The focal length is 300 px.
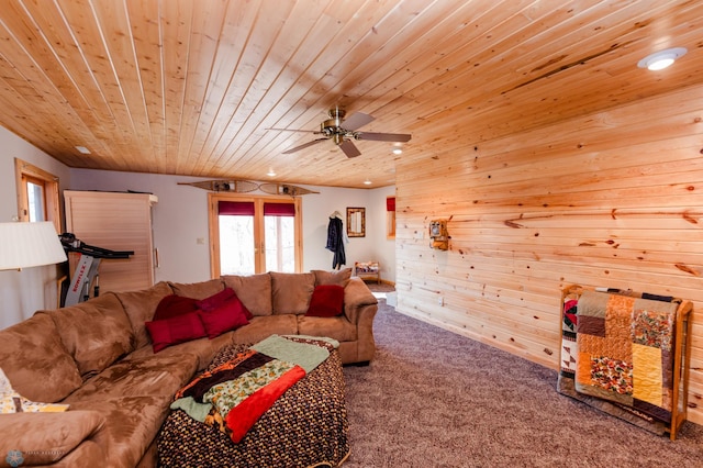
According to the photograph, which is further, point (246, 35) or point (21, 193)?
point (21, 193)

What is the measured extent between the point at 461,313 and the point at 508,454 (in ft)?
6.65

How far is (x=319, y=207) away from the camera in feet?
22.4

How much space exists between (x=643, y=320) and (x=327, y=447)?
2.30 metres

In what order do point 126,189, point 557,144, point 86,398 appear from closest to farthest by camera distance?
point 86,398, point 557,144, point 126,189

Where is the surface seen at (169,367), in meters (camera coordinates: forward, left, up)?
(2.12, 1.29, -0.95)

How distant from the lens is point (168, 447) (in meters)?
1.62

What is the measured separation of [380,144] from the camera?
11.2 ft

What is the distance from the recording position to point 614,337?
2.21 metres

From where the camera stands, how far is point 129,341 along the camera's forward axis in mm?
2410

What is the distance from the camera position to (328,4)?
4.12 ft

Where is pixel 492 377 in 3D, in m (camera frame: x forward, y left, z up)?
(2.79, -1.32, -1.34)

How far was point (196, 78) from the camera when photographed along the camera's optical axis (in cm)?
186

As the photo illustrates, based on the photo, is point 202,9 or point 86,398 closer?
point 202,9

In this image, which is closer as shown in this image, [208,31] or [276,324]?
[208,31]

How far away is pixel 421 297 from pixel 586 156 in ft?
8.57

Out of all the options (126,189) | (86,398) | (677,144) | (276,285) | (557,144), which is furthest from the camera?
(126,189)

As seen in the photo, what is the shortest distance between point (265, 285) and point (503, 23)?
307 centimetres

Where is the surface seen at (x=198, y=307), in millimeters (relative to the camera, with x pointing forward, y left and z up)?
(2906, 1493, -712)

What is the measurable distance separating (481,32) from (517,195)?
7.05 feet

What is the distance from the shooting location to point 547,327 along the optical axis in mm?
2938

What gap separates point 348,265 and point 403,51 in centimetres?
590

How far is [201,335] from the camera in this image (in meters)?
2.71
